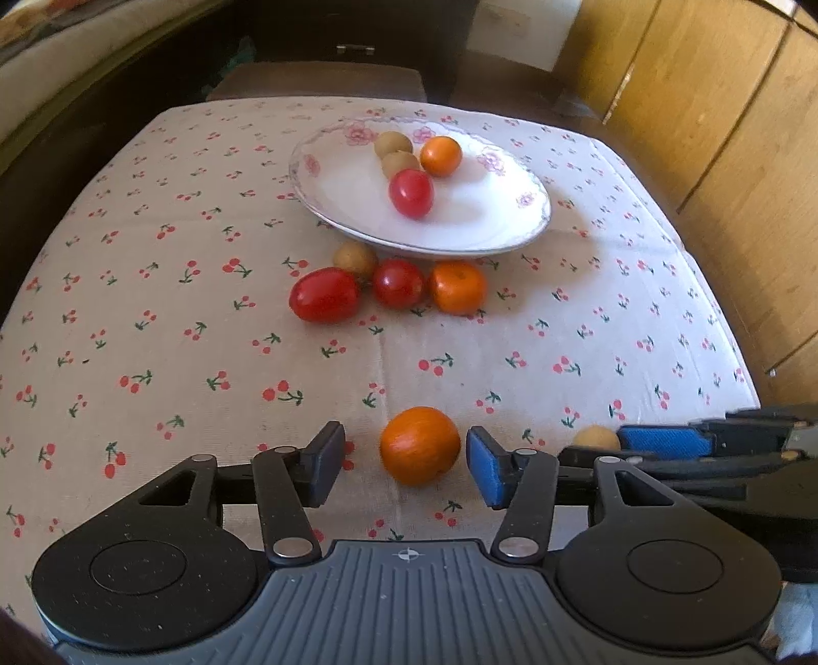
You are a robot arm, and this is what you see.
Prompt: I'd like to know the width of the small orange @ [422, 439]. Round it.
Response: 3 centimeters

